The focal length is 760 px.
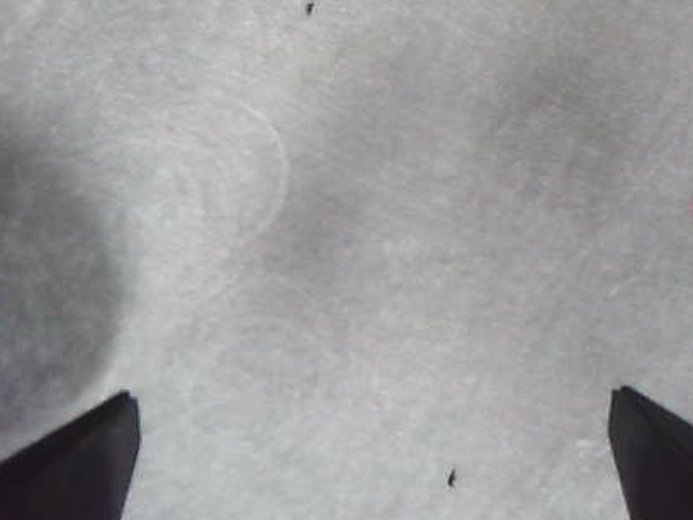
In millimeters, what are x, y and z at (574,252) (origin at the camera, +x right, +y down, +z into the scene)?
(82, -3, 271)

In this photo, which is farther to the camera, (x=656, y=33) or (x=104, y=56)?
(x=656, y=33)

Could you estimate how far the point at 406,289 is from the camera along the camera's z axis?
10.24 inches

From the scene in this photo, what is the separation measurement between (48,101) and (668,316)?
0.735 ft

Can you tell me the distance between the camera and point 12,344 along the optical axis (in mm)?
239

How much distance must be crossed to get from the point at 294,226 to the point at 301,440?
7.0 centimetres

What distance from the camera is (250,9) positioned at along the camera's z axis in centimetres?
25.2

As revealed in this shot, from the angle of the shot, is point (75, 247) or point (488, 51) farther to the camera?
point (488, 51)

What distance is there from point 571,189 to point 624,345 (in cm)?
5.9

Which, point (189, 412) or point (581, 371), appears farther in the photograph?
point (581, 371)

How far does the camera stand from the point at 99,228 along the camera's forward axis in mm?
243

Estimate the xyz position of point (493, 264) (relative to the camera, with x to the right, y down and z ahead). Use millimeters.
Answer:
(51, 1, 266)

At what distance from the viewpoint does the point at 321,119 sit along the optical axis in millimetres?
256

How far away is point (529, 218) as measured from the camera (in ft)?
0.880

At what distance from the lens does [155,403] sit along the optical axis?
24.6cm

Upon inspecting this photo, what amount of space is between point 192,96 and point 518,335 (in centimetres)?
13.7

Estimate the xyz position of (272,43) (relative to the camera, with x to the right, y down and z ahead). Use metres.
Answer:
(-0.025, -0.072, 0.253)

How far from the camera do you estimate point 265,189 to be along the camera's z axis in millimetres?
252

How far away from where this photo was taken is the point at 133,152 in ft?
0.805

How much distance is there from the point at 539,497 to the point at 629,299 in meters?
0.077

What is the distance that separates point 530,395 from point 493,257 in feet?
0.163
